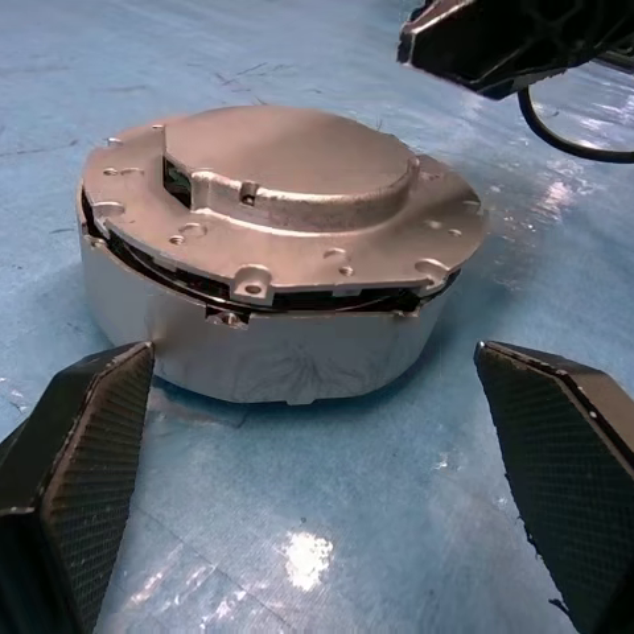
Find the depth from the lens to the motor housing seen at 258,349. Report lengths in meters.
0.100 meters
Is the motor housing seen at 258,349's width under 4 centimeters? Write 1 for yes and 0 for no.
0
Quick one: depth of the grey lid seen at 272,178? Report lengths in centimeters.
10.4 centimeters
